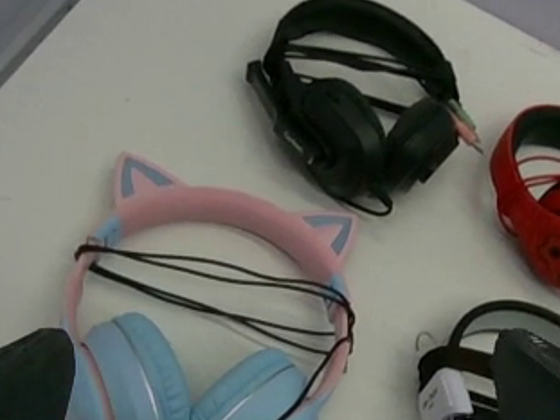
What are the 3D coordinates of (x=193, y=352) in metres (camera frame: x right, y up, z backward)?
(-0.055, -0.090, -0.443)

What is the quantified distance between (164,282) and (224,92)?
175 millimetres

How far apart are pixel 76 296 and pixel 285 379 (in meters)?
0.136

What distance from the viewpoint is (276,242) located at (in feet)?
1.611

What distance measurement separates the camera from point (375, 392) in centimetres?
46.2

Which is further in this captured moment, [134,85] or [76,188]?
[134,85]

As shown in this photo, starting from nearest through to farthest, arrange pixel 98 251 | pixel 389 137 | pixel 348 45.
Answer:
pixel 98 251, pixel 389 137, pixel 348 45

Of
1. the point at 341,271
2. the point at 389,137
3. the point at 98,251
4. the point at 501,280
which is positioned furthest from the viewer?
the point at 501,280

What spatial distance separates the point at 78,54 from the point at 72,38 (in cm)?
1.7

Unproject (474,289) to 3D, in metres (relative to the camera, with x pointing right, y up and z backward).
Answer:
(0.148, -0.061, -0.528)

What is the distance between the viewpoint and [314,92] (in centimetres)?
50.8

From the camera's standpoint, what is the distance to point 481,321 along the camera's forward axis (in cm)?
49.7

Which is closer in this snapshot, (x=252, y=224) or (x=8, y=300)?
(x=8, y=300)

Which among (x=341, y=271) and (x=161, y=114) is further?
(x=161, y=114)

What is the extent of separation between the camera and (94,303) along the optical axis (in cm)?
44.6

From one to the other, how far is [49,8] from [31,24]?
2.3 centimetres

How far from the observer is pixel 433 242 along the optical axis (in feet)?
1.775

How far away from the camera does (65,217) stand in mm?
474

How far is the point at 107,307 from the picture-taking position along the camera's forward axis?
1.463 ft

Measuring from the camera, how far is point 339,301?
0.445m

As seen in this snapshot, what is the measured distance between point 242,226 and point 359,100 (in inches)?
4.79

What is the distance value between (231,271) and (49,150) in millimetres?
152

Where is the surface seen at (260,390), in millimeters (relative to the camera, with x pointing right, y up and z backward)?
(-10, -95, -364)
